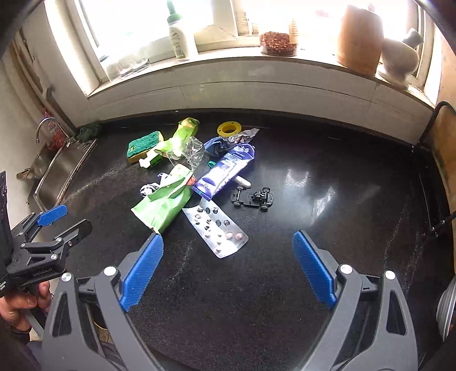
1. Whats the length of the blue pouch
0.140 m
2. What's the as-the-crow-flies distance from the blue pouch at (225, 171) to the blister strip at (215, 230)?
0.107 m
